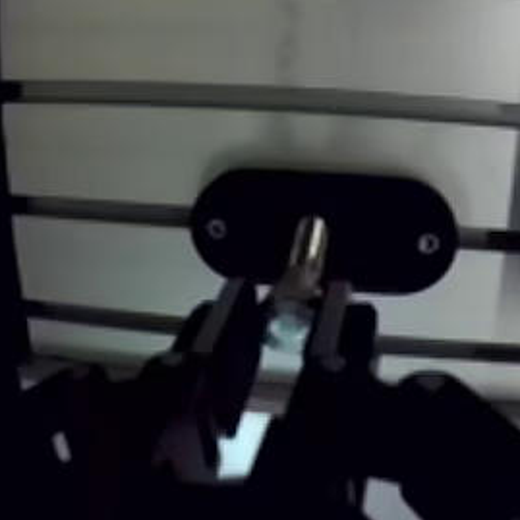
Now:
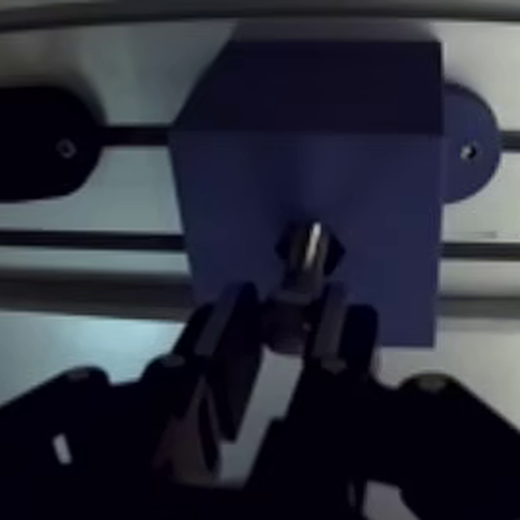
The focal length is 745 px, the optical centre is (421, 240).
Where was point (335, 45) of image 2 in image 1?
out of view
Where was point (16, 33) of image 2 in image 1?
[386, 120]
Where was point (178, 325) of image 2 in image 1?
hidden
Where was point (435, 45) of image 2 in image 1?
out of view
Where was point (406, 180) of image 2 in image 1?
out of view
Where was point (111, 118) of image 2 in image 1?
[472, 221]
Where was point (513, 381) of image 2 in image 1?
out of view
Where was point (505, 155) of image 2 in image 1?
out of view
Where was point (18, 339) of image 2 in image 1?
hidden
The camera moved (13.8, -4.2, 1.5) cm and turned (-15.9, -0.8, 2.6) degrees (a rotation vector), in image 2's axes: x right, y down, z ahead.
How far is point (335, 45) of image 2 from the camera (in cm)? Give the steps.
In image 1: out of view, so can't triangulate
Estimated depth: about 23.9 cm
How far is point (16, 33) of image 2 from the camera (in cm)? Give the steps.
In image 1: (386, 120)
Lens distortion: too large to triangulate
Estimated depth: about 24.0 cm
